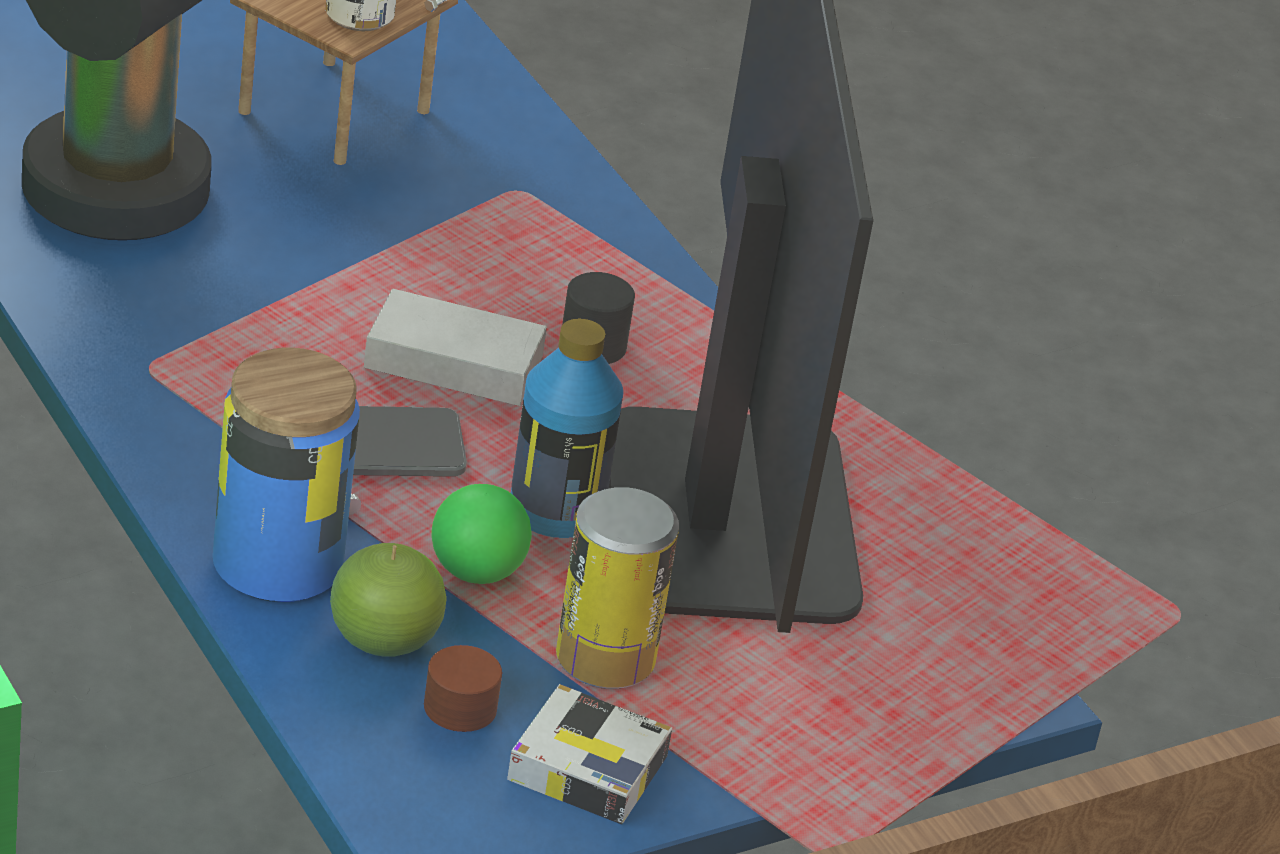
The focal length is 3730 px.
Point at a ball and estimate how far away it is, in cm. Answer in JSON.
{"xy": [481, 533], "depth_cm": 245.6}
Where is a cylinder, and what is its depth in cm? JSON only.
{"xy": [603, 307], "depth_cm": 268.7}
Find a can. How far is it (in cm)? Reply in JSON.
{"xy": [617, 587], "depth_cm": 237.5}
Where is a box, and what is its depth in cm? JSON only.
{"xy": [454, 346], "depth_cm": 266.2}
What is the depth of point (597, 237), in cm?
284.7
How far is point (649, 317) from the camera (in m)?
2.771
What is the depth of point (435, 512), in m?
2.554
